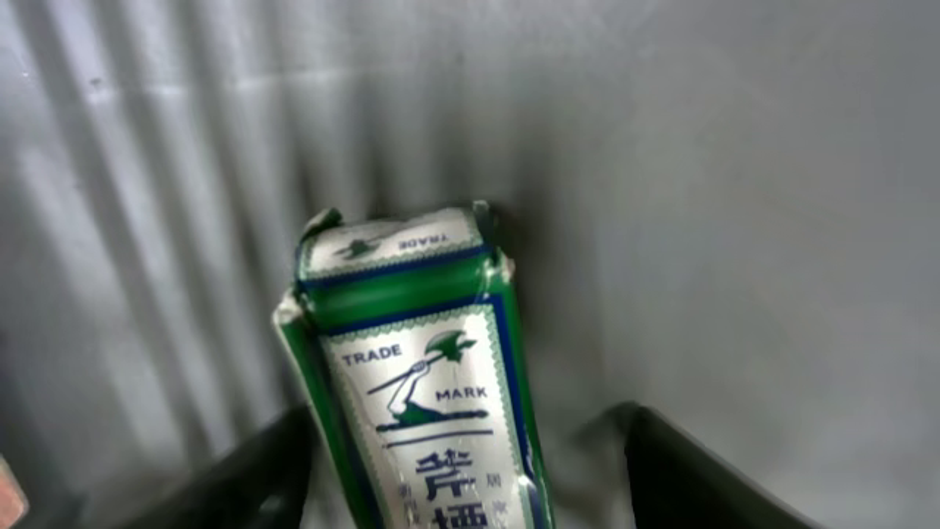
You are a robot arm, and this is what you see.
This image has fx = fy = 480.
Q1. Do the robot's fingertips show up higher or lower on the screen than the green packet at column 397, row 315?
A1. lower

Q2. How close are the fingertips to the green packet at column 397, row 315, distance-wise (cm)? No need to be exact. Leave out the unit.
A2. 4

